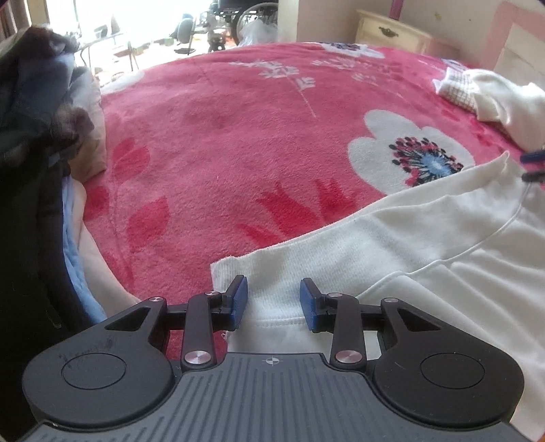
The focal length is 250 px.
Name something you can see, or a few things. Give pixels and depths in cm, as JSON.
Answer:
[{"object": "ribbed cuff", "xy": [268, 275], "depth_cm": 16.9}, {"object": "white sweatshirt", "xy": [425, 251], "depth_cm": 16.2}, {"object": "cream bedside cabinet", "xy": [391, 34], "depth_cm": 102.8}, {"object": "red flowered blanket", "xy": [221, 143], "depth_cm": 27.4}]

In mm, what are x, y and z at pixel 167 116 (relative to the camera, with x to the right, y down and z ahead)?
(-143, -146, 302)

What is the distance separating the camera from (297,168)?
9.94 inches

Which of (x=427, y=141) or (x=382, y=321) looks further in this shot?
(x=427, y=141)

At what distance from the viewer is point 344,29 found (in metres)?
1.262

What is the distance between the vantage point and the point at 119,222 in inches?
8.04

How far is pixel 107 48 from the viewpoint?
5.167 ft

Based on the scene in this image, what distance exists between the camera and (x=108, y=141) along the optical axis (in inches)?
10.65

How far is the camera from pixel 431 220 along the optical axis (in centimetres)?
18.1

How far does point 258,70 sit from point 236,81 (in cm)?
5.8

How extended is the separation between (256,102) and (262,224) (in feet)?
0.670

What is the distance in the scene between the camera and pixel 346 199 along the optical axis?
23.1 centimetres

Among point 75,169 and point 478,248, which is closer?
point 478,248

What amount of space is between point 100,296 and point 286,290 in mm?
122

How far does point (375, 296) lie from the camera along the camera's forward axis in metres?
0.152

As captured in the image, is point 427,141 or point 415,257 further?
point 427,141

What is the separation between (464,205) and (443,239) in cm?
5.3

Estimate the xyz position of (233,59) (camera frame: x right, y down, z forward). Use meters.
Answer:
(-0.079, -0.326, 0.424)
